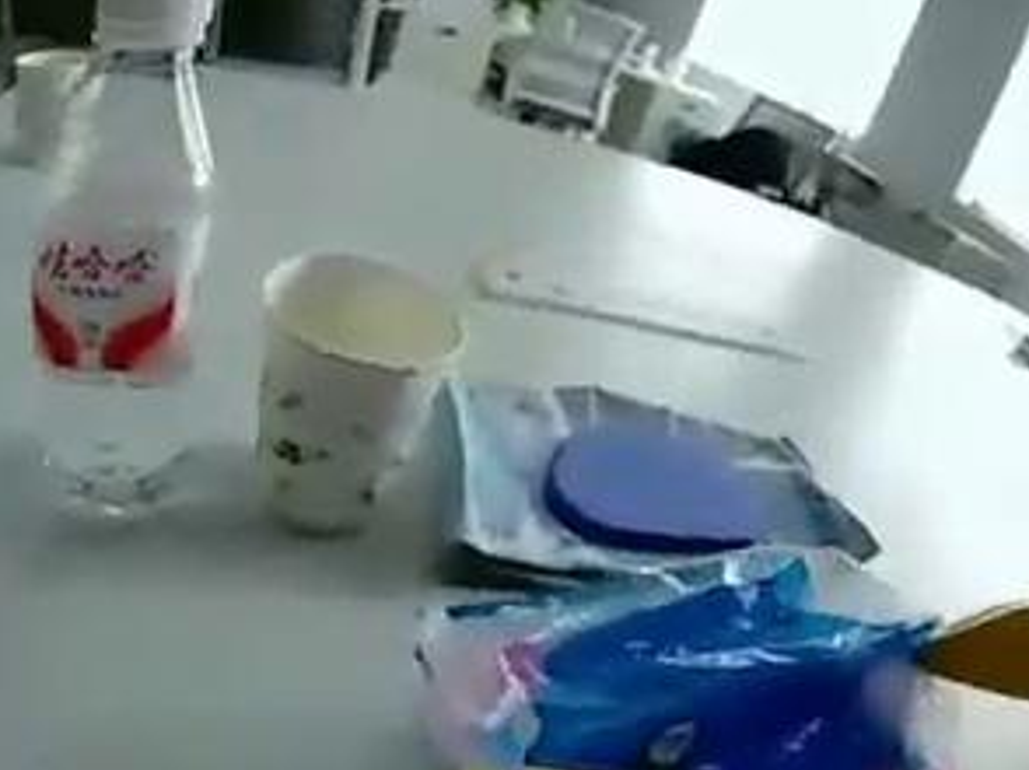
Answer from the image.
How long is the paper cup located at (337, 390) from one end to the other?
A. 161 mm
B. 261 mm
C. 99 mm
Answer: C
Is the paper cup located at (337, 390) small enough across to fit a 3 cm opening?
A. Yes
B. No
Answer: B
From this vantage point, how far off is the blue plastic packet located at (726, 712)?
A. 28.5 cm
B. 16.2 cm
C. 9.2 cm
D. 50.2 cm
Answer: B
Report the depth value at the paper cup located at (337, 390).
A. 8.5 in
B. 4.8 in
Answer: A
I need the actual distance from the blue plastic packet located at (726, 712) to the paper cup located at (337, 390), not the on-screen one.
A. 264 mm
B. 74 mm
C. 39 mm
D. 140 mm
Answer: D
